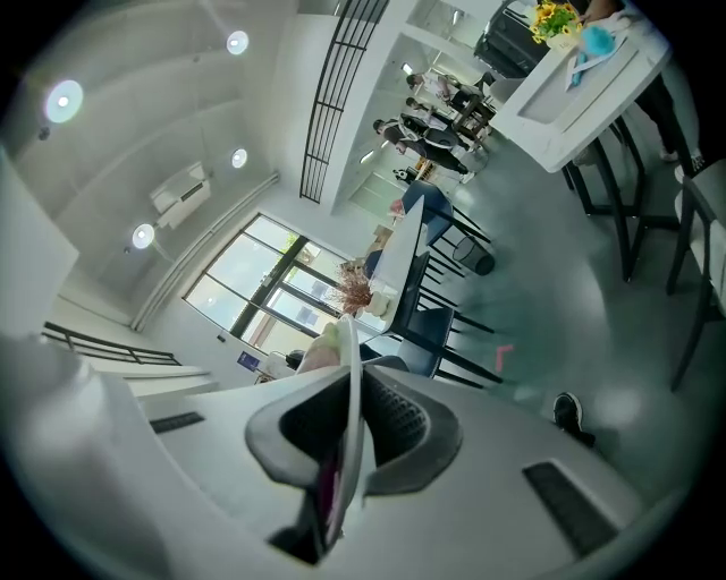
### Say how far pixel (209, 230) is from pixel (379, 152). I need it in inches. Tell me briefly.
Pixel (209, 230) and pixel (379, 152) sit about 286.6 inches from each other.

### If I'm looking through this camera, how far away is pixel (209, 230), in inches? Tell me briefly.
Along the camera's viewing axis, pixel (209, 230) is 141.0 inches out.

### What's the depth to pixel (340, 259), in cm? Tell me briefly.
Along the camera's viewing axis, pixel (340, 259) is 541.0 centimeters out.

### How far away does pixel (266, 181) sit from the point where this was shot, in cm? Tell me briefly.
Pixel (266, 181) is at a depth of 479.4 centimeters.

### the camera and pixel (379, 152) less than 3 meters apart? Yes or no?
No.

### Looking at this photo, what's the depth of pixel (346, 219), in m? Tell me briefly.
From the viewpoint of this photo, pixel (346, 219) is 5.817 meters away.

